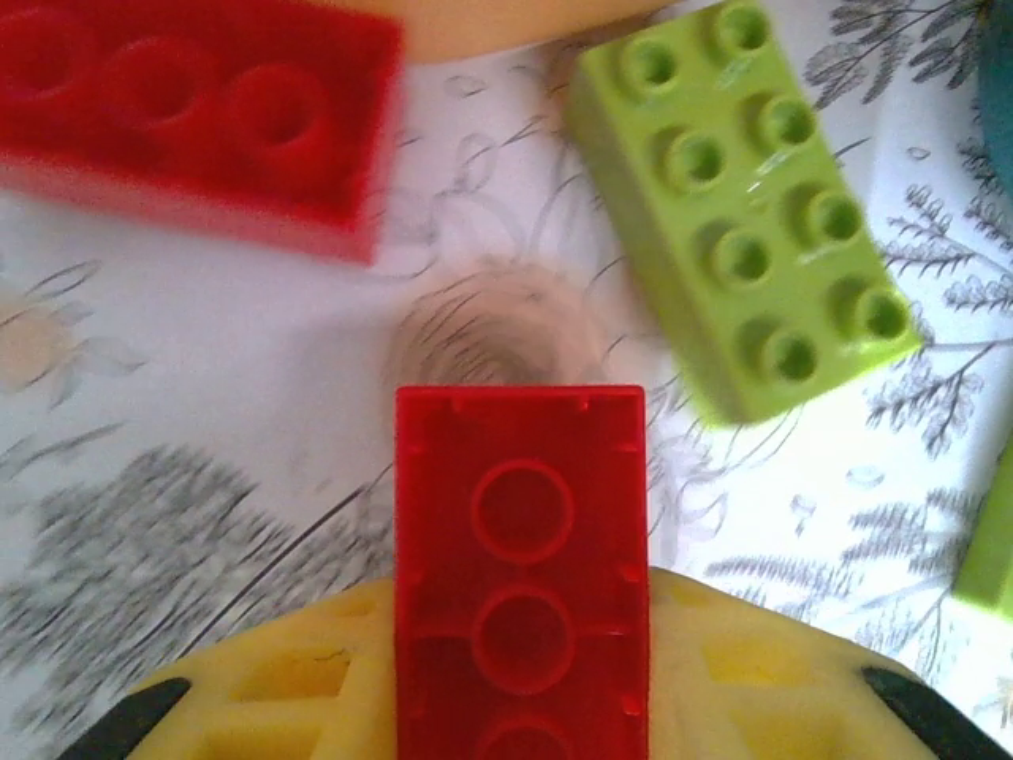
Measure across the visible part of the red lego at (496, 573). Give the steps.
True size ≈ 3.1 cm
Edge pixels: (393, 573), (648, 573)
Size in pixels = 648 − 393 = 255 px
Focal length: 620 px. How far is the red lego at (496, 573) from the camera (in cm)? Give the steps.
Distance from the camera = focal length × true size ÷ size in pixels = 620 × 3.1 ÷ 255 = 7.5 cm
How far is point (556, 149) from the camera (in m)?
0.112
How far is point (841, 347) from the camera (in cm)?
9.2
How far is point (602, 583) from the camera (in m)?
0.073
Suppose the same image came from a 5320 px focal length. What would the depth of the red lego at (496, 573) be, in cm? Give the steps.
Distance from the camera = focal length × true size ÷ size in pixels = 5320 × 3.1 ÷ 255 = 64.7 cm
